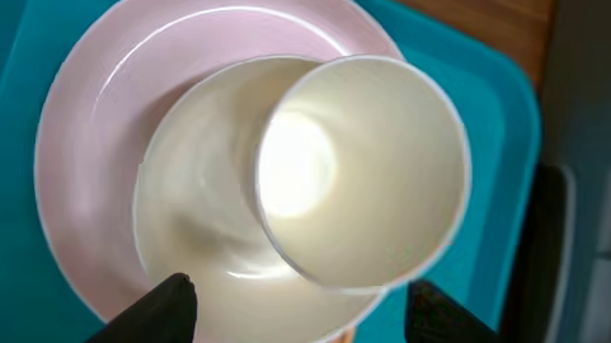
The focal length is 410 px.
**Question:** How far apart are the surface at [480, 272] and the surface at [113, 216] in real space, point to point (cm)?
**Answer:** Best guess: 21.5 centimeters.

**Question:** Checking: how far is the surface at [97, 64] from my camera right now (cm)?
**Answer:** Maybe 16.7 centimeters.

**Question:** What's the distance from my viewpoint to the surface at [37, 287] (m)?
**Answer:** 0.179 meters, roughly.

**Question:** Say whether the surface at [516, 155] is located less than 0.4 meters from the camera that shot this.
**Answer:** yes

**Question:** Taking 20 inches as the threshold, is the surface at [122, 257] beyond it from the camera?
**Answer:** no

